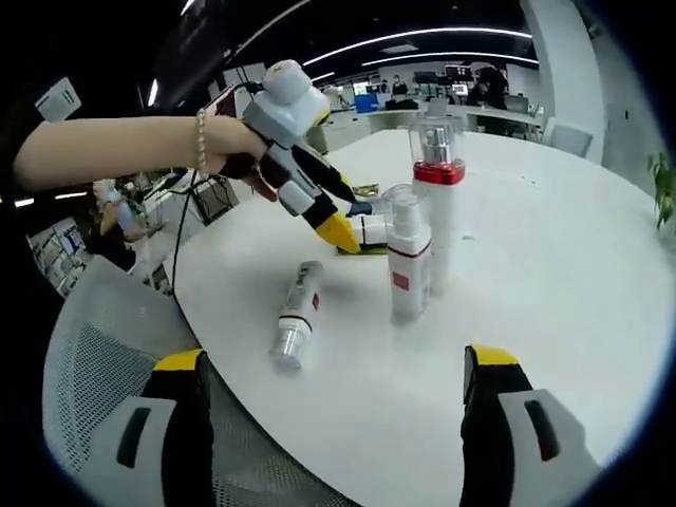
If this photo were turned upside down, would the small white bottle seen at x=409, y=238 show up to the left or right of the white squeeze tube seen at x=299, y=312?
left

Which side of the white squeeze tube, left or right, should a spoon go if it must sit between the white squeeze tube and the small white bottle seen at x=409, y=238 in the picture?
right

